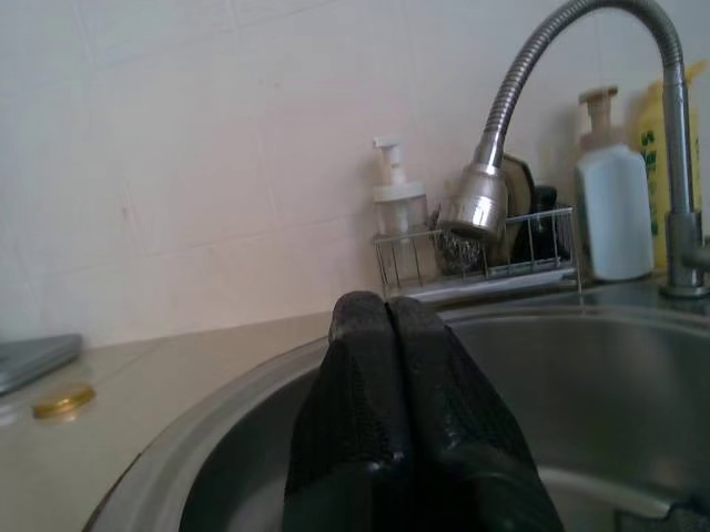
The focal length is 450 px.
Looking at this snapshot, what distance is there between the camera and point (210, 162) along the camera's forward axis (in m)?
0.546

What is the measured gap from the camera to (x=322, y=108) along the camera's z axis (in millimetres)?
518

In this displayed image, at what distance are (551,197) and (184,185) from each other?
424mm

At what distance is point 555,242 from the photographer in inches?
17.70

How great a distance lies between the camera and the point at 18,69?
0.552m

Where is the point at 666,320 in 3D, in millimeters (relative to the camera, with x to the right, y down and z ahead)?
(246, 45, 360)

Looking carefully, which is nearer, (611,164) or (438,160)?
(611,164)

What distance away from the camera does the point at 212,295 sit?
0.578 meters

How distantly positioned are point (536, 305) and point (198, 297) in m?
0.405

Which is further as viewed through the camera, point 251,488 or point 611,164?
point 611,164

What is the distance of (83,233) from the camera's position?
22.99 inches

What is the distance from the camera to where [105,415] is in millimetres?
378

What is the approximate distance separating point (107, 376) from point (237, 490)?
0.869 feet

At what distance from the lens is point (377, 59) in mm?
501

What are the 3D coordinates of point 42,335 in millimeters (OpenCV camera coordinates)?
(-436, 98, 620)

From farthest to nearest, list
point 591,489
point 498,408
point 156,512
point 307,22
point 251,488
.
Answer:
1. point 307,22
2. point 591,489
3. point 251,488
4. point 156,512
5. point 498,408

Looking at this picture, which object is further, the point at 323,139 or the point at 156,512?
the point at 323,139

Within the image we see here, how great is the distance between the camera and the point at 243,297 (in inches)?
22.58

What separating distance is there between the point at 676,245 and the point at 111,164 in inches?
24.25

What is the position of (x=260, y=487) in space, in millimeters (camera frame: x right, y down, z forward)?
(-71, 161, 325)

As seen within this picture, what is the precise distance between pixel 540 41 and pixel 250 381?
0.339 m

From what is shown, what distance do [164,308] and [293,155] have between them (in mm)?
263

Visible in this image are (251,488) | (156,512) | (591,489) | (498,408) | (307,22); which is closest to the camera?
(498,408)
